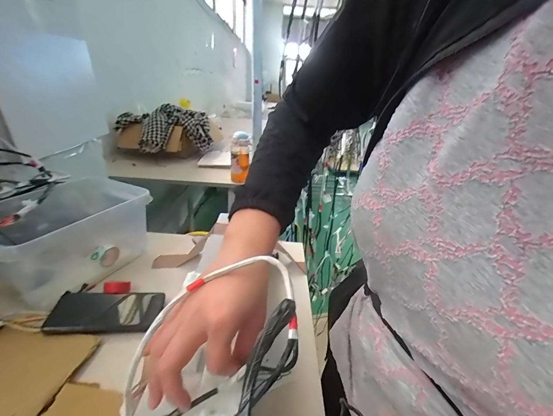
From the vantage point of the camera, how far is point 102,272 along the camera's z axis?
56.8 cm

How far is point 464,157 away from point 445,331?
111 mm

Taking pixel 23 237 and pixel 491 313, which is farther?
pixel 23 237

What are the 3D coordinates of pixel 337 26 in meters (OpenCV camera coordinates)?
(0.060, -0.178, 0.277)

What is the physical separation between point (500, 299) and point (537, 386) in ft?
0.132

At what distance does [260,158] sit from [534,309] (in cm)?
28.1

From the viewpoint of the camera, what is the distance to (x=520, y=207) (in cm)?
14.3

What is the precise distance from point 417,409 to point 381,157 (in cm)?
22.0

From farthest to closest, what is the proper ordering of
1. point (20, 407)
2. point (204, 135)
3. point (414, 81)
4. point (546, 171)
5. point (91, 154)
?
point (204, 135) → point (91, 154) → point (20, 407) → point (414, 81) → point (546, 171)

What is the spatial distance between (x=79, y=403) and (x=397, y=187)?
0.440 m

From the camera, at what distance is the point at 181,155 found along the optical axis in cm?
148.5

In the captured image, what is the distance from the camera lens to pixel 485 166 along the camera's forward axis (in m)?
0.155

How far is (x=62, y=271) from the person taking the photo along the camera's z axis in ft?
1.737

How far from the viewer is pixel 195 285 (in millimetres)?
259

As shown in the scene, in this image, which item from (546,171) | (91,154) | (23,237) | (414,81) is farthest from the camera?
(91,154)

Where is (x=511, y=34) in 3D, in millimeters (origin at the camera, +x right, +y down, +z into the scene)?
(122, -90, 146)

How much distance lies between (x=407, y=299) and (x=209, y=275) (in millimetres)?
168

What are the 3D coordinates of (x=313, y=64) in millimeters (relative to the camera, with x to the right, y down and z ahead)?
(43, -166, 325)

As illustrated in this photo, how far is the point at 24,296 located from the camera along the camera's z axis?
0.495 m

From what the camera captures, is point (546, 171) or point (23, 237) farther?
point (23, 237)

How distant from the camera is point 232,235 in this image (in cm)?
29.3

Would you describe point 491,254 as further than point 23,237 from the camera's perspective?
No

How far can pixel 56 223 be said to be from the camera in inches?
25.94
